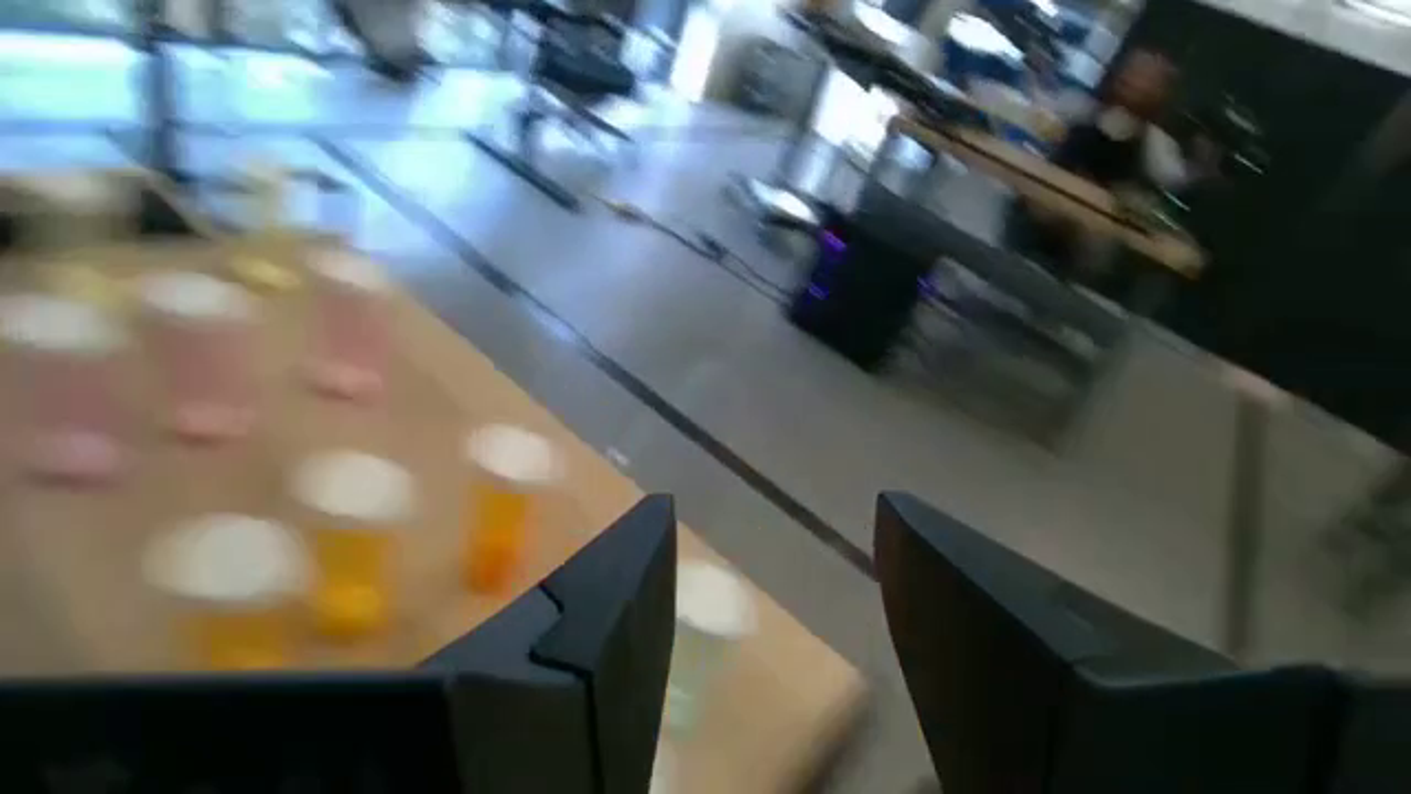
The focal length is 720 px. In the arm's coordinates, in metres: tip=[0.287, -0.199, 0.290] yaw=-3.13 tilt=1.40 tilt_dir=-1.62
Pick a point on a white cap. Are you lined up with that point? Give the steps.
White cap: pixel (356, 486)
Where the gripper would land if lowered straight down: below the image
Offset right in the image ≈ -0.092 m
Offset up in the image ≈ 0.077 m
Image right, in the arm's axes = (cos(yaw), sin(yaw)) = (cos(-3.13), sin(-3.13)) = (-1.000, -0.012)
Image up, in the arm's axes = (-sin(yaw), cos(yaw)) = (0.012, -1.000)
Move = offset right × image right + offset up × image up = -0.092 × (-1.000, -0.012) + 0.077 × (0.012, -1.000) = (0.093, -0.076) m
Goal = tip + move = (0.287, -0.199) + (0.093, -0.076) = (0.380, -0.275) m
Length of the move = √(0.093² + (-0.076)²) = 0.120 m
Lined up (within 0.02 m)? 0.120 ≥ 0.02, so no
